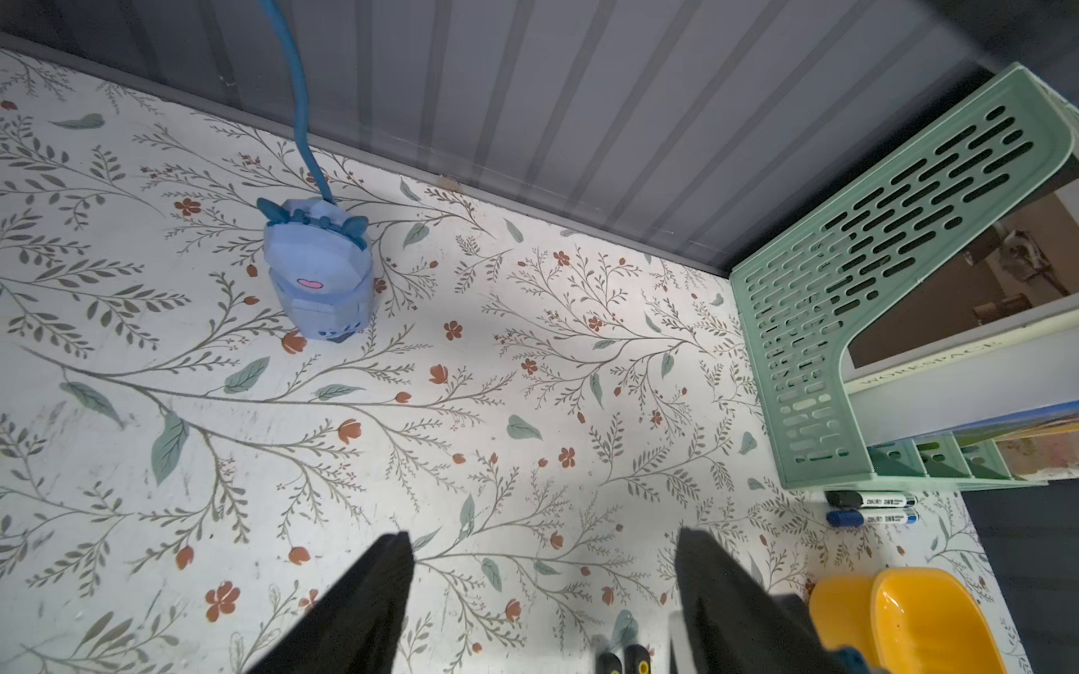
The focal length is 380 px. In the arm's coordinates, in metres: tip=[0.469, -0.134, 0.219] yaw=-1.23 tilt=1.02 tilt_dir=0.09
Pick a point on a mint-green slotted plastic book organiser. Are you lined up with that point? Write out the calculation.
Mint-green slotted plastic book organiser: at (818, 284)
Spot straight below the gripper: (430, 553)
Gap right in the image ≈ 0.345 m
Gap up in the image ≈ 0.228 m
Image right, in the arm's axes = (cos(yaw), sin(yaw)) = (cos(-1.23), sin(-1.23)) = (0.334, -0.942)
Image up, in the arm's axes = (-sin(yaw), cos(yaw)) = (0.942, 0.334)
Move = gap right · image right + gap up · image up = 0.345 · (0.334, -0.942) + 0.228 · (0.942, 0.334) = (0.330, -0.249) m
Target = tip + move = (0.469, -0.134) + (0.330, -0.249) = (0.799, -0.383) m
Distance to move = √(0.330² + (-0.249)²) = 0.413 m
Lined up (within 0.02 m)? 0.413 ≥ 0.02, so no
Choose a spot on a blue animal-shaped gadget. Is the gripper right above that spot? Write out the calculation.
Blue animal-shaped gadget: at (316, 254)
Spot straight below the gripper: (430, 553)
Gap right in the image ≈ -0.093 m
Gap up in the image ≈ 0.136 m
Image right, in the arm's axes = (cos(yaw), sin(yaw)) = (cos(-1.23), sin(-1.23)) = (0.334, -0.942)
Image up, in the arm's axes = (-sin(yaw), cos(yaw)) = (0.942, 0.334)
Move = gap right · image right + gap up · image up = -0.093 · (0.334, -0.942) + 0.136 · (0.942, 0.334) = (0.097, 0.133) m
Target = tip + move = (0.469, -0.134) + (0.097, 0.133) = (0.566, -0.001) m
Distance to move = √(0.097² + 0.133²) = 0.165 m
Lined up (within 0.02 m)? 0.165 ≥ 0.02, so no
